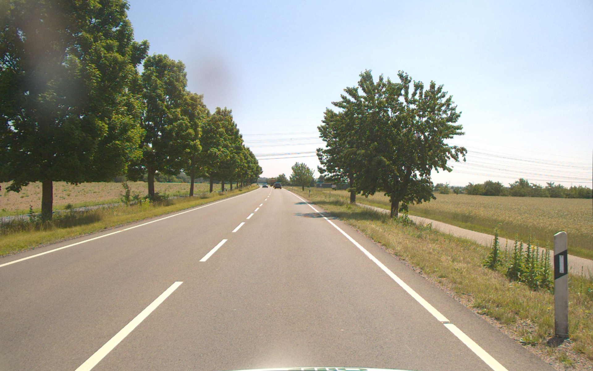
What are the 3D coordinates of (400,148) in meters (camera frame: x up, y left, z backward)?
(1.65, -5.05, -25.50)

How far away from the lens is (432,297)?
6831mm

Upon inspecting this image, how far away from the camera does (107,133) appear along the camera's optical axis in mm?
18359

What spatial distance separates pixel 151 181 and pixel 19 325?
31293mm

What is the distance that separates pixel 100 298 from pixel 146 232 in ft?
28.2

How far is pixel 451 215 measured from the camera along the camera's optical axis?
121 feet

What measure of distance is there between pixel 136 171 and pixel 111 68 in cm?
1646

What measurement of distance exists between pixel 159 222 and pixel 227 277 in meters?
11.7

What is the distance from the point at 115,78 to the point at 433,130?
15.1m

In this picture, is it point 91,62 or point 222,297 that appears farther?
point 91,62

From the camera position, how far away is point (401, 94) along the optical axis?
27.2 m

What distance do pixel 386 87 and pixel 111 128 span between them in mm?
14238

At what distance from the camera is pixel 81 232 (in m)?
15.0

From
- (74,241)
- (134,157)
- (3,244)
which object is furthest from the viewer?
(134,157)

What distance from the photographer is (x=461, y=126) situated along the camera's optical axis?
26172 millimetres

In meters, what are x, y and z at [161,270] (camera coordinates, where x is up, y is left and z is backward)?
(-1.45, 2.44, -8.70)

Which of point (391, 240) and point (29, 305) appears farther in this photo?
point (391, 240)

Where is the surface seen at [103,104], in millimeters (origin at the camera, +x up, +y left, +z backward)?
(2711, 7204, -18101)

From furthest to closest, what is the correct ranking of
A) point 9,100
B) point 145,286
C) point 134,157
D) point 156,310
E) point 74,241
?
point 134,157
point 9,100
point 74,241
point 145,286
point 156,310

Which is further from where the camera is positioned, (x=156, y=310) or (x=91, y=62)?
(x=91, y=62)

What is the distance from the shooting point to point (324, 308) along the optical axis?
20.1ft

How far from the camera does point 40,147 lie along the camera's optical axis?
57.1ft

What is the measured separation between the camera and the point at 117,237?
1366cm
